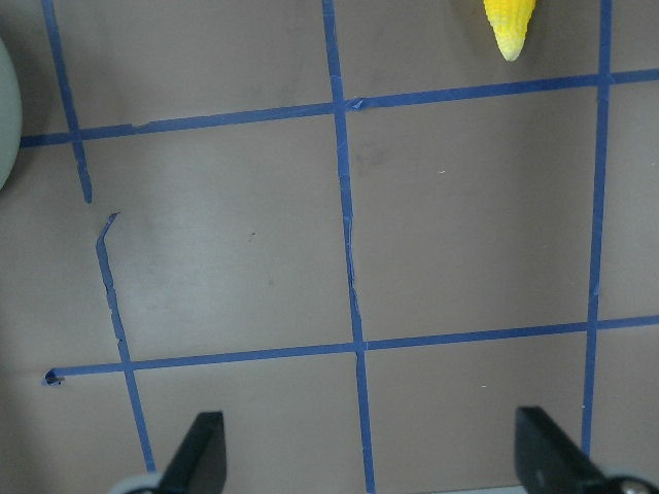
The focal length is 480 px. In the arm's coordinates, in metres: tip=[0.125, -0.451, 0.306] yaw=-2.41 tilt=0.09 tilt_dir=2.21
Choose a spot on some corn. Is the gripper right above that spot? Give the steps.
Corn: pixel (511, 30)
Going straight down, the gripper lands at: (348, 243)
Offset right in the picture: about 0.133 m
Offset up in the picture: about 0.184 m
Picture right, in the arm's axes = (cos(yaw), sin(yaw)) = (cos(-2.41), sin(-2.41)) = (-0.744, -0.668)
Picture up, in the arm's axes = (-sin(yaw), cos(yaw)) = (0.668, -0.744)
Move = offset right * picture right + offset up * picture up = 0.133 * (-0.744, -0.668) + 0.184 * (0.668, -0.744) = (0.024, -0.226) m
Goal = tip + move = (0.125, -0.451) + (0.024, -0.226) = (0.149, -0.677) m
Length of the move = sqrt(0.024^2 + (-0.226)^2) = 0.227 m
Lined up (within 0.02 m)? 0.227 >= 0.02, so no
